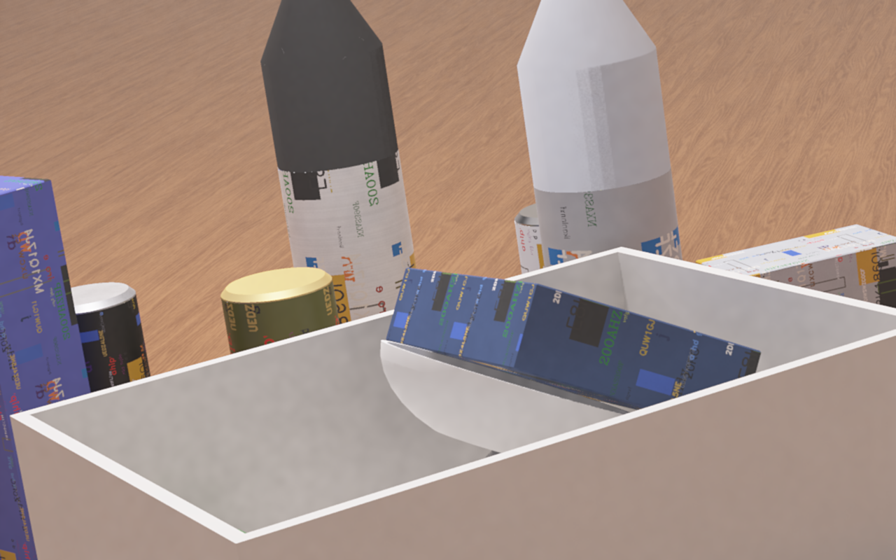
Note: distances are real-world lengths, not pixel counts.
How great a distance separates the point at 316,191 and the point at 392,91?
1344 mm

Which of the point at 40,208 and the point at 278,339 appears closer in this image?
the point at 40,208

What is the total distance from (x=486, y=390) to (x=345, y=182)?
535 millimetres

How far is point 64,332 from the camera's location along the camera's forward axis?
139.0 centimetres

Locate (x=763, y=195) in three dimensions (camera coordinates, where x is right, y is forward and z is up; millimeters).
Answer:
(280, 2110, 75)

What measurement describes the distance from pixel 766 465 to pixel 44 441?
37.6cm

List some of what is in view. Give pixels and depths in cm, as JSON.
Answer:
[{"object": "bowl", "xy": [484, 400], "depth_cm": 116.3}]

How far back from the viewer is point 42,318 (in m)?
1.379

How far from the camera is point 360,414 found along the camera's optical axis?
138.6 cm

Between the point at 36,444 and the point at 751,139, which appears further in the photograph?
the point at 751,139

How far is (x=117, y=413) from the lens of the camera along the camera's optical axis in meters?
1.312

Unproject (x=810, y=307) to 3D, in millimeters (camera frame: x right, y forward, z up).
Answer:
(197, 1296, -15)

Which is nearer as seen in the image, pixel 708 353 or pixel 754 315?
pixel 708 353

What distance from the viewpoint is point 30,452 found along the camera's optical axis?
4.173ft

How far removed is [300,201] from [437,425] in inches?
20.31

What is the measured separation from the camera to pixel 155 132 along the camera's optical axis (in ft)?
9.711

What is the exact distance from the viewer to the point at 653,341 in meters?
1.185

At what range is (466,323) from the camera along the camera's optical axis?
1239mm
